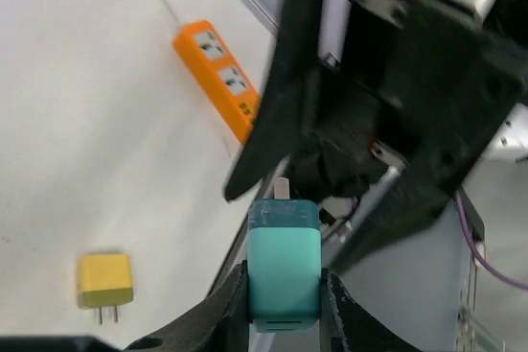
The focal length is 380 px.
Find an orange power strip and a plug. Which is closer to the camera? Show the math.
Orange power strip: at (216, 75), depth ~ 45.7 cm
Plug: at (285, 262), depth ~ 13.0 cm
Depths: 13.0 < 45.7
Answer: plug
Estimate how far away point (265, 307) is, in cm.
12.5
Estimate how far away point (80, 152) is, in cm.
36.1
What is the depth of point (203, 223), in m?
0.433
